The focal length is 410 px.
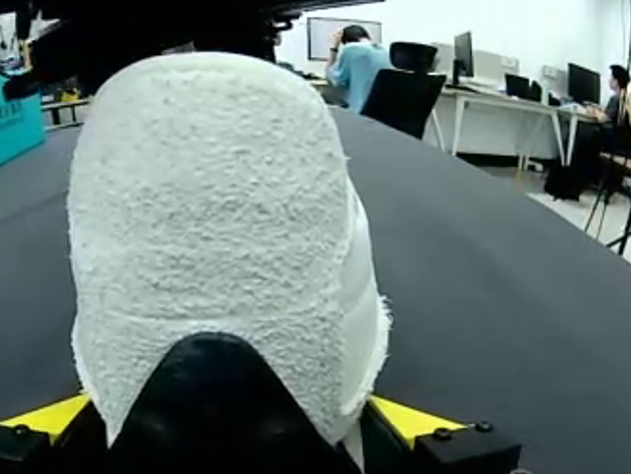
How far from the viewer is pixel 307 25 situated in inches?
113.81

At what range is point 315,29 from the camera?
2897 mm

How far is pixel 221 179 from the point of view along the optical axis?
2.86 inches

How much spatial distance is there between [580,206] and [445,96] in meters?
1.474

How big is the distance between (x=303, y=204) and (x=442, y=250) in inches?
8.23

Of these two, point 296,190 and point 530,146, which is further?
point 530,146

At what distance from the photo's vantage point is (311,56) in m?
2.973

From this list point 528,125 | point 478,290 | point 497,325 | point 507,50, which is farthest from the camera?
point 528,125

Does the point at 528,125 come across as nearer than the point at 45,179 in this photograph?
No

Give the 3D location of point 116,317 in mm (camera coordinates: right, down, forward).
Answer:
(-39, 16, 72)

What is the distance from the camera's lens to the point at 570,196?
303.7 centimetres

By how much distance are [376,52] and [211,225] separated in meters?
2.408

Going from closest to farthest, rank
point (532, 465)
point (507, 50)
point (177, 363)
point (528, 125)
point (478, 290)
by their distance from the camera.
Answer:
point (177, 363)
point (532, 465)
point (478, 290)
point (507, 50)
point (528, 125)

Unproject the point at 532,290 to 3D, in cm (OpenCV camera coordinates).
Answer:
(13.5, 3.1, 22.3)

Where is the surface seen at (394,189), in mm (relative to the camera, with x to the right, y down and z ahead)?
(77, -46, 385)

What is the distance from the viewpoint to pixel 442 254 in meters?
0.262

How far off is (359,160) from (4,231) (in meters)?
0.390

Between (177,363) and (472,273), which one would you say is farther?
(472,273)

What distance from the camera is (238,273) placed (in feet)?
0.244

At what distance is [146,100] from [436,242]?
9.48 inches

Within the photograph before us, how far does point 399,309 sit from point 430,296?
24 mm

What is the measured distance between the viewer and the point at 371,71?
2213mm

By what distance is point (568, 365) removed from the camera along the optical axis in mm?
161
